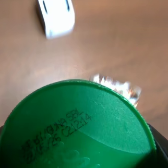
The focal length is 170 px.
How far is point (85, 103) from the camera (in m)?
0.07
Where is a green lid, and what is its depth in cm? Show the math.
Location: (74, 126)
Endpoints: (4, 123), (146, 123)
Size in pixels = 146 - 4 = 142 px
Real size: about 5.8 cm
Distance from the camera = focal length * real size / size in pixels = 170 * 5.8 / 142 = 6.9 cm
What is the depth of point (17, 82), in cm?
45.3
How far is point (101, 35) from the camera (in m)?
0.55
